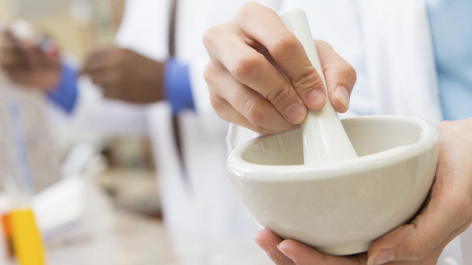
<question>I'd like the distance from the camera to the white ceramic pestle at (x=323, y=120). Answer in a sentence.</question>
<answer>The distance from the camera to the white ceramic pestle at (x=323, y=120) is 44.3 cm.</answer>
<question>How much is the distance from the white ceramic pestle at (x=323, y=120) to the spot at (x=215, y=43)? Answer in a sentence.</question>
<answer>The 3D distance between the white ceramic pestle at (x=323, y=120) and the spot at (x=215, y=43) comes to 9.1 cm.</answer>
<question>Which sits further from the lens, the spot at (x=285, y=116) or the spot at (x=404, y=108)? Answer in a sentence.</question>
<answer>Checking the spot at (x=404, y=108) against the spot at (x=285, y=116), the farther from the camera turns out to be the spot at (x=404, y=108).</answer>
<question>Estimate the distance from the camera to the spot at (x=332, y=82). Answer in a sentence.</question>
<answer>The camera is separated from the spot at (x=332, y=82) by 44.4 cm.</answer>
